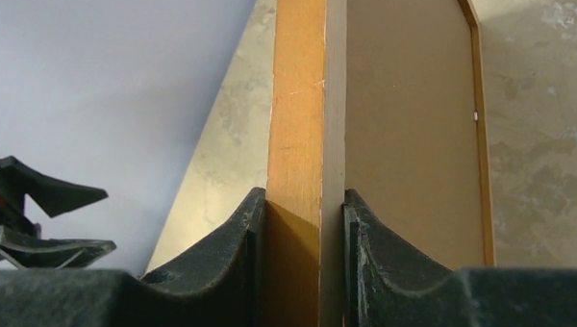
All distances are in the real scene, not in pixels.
### How distant is the point at <435, 71> from the point at <51, 194>?
485 mm

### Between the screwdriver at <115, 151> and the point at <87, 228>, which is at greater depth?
not in view

### I'm trying to figure out if the point at <403, 20> or the point at <260, 110> is closer to the camera. Which?
the point at <403, 20>

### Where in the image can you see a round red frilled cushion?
not in the image

### Say the depth of the brown backing board at <403, 109>.
209 mm

